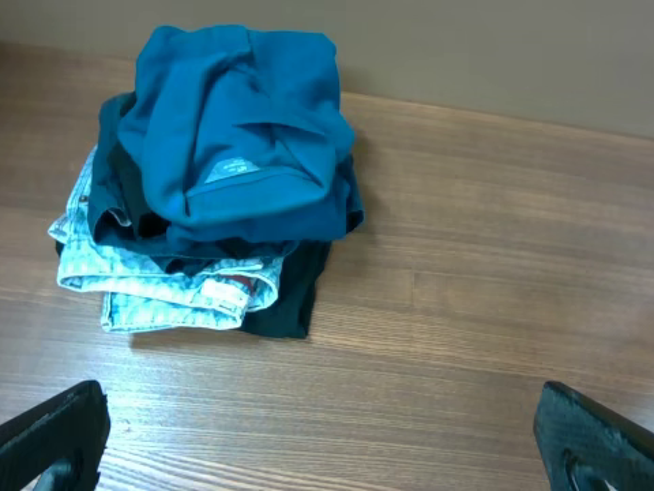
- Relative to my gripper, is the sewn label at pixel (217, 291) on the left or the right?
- Left
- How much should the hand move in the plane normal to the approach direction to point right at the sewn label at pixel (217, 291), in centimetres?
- Left by 10.0 centimetres, down by 14.6 centimetres
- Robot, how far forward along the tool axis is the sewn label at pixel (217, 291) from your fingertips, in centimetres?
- 28.1 centimetres
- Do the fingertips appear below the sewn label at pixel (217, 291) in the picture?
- Yes
